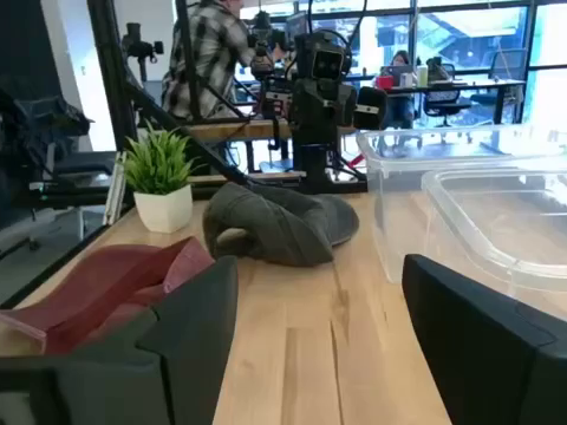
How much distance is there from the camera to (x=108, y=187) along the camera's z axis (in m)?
0.835

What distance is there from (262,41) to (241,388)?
1.895 meters

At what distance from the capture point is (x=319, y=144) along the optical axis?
72.6 cm

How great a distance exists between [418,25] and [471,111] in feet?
3.864

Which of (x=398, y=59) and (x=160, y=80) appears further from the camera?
(x=398, y=59)

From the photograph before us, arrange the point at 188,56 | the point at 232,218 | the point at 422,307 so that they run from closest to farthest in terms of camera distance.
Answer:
the point at 422,307 → the point at 232,218 → the point at 188,56

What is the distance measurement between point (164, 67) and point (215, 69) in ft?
1.111

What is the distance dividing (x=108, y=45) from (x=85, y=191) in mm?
315

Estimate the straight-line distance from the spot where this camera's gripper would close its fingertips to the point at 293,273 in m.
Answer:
0.384

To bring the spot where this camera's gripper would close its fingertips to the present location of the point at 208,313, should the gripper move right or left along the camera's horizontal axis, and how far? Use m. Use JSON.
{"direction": "left", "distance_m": 0.028}

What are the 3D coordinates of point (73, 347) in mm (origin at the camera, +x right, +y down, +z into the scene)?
(-195, 126, 359)

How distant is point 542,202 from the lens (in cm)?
34.0

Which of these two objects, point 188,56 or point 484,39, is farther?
point 484,39

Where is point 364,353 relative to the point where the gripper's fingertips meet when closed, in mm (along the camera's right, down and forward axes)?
(60, 109, 235)

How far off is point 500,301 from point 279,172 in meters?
0.759

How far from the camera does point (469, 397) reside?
2.96 inches

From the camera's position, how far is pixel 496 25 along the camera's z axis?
4.197 meters

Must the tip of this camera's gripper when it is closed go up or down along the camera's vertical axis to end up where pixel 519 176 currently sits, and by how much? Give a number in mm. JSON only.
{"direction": "up", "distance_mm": 50}

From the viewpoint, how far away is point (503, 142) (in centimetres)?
51.2

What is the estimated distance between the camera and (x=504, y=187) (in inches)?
12.81

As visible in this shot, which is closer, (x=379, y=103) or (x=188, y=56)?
(x=379, y=103)

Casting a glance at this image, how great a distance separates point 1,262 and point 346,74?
9.379ft

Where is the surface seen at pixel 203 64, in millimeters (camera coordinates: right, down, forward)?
(-417, -779, 2026)

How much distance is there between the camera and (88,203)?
2.767 feet

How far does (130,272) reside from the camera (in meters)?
0.444

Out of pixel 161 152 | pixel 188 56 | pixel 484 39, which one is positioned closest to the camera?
pixel 161 152

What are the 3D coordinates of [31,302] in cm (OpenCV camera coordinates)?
(-30.1, 10.8, 46.2)
